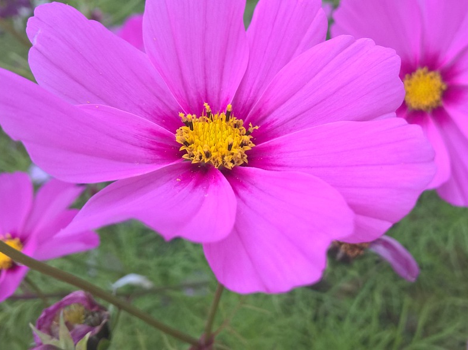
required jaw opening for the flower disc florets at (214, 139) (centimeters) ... 1.2
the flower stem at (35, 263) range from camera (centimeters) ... 10.3
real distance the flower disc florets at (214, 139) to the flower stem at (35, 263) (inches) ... 1.5
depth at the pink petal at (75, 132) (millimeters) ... 103
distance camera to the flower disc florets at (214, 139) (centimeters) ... 12.1
